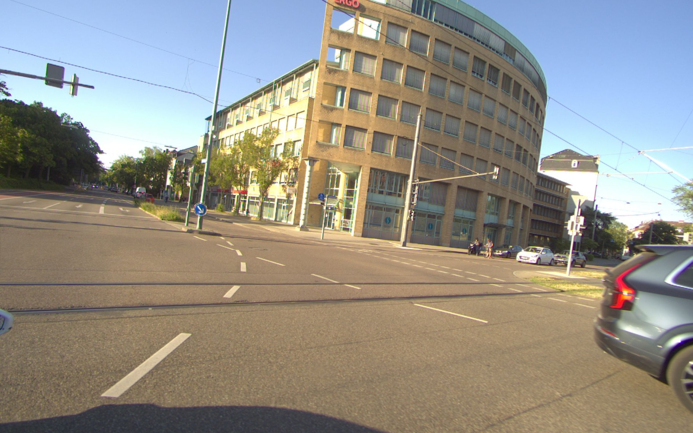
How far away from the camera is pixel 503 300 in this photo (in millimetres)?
9660

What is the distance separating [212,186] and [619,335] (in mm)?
65058

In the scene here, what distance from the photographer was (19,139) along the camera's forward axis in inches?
1771

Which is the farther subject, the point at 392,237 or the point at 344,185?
the point at 344,185

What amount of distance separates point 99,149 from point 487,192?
74531 mm

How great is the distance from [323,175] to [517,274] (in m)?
31.9

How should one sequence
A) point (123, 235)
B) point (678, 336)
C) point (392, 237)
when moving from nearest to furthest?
1. point (678, 336)
2. point (123, 235)
3. point (392, 237)

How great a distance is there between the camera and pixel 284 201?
162ft

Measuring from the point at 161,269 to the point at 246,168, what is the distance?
1740 inches

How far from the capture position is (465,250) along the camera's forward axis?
38.6 m

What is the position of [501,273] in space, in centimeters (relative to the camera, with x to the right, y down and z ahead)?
(749, 222, 1737)

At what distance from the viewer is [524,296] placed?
11.0 meters

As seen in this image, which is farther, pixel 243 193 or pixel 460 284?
pixel 243 193

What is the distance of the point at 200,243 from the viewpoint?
13781 millimetres

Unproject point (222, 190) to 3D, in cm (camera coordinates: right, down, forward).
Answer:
(-2046, -562, 5782)

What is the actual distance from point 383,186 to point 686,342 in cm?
3922

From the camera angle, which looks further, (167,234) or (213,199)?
(213,199)

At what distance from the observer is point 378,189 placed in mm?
36664

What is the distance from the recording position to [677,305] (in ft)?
12.3

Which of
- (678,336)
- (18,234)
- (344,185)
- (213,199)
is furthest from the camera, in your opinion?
(213,199)

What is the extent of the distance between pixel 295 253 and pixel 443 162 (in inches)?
1123

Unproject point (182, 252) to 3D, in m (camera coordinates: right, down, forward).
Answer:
(-5.00, 0.76, 10.73)

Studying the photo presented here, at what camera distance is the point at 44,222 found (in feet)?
48.2
